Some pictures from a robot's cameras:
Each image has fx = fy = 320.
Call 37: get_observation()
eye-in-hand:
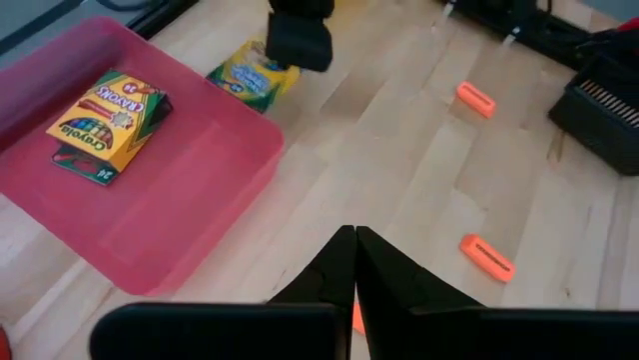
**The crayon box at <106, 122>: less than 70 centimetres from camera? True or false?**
True.

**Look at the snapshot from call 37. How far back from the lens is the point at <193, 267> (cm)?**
29.9 centimetres.

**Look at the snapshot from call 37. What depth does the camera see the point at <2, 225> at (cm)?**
30.4 centimetres.

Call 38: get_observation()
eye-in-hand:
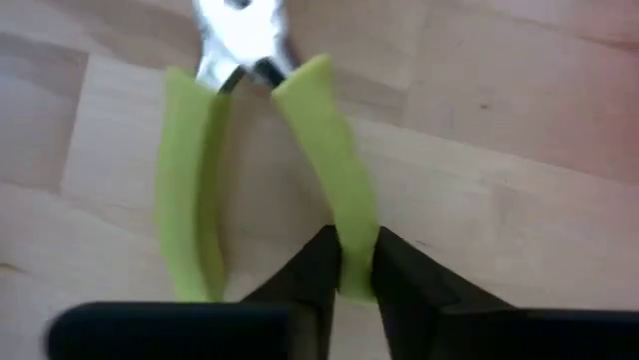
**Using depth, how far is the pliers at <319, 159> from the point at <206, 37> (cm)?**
4.2 centimetres.

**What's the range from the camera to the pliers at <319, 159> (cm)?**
8.6 centimetres.

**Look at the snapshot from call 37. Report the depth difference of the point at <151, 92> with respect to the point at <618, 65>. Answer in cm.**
-8.6 centimetres.

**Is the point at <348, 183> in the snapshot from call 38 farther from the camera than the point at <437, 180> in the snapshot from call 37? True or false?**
False.

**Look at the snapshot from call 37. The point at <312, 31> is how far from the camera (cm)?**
30.1 centimetres.

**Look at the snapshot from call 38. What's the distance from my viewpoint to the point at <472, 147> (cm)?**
11.7 centimetres.

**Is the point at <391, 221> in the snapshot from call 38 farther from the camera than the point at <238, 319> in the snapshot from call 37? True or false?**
True.

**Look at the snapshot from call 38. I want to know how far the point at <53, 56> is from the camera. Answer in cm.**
10.4 centimetres.

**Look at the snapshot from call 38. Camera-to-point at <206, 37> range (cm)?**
8.1 centimetres.

